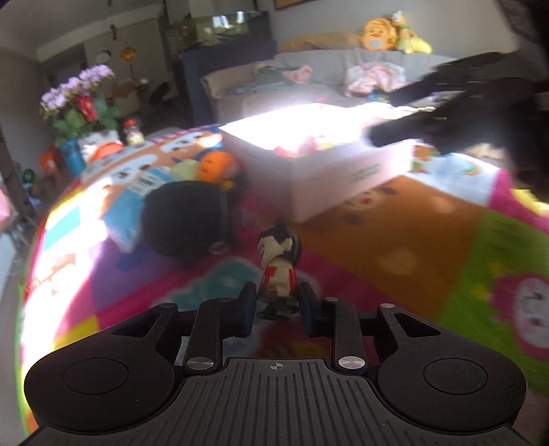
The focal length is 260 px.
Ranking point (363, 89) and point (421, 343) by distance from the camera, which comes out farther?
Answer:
point (363, 89)
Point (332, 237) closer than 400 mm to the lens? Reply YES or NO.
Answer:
YES
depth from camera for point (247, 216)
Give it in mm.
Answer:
285 mm
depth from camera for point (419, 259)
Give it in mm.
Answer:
198 mm
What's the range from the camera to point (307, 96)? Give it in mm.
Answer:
1270 mm
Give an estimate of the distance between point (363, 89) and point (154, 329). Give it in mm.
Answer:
1383 mm
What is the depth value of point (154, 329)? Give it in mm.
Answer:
76 mm
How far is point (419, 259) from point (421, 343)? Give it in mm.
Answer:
159 mm
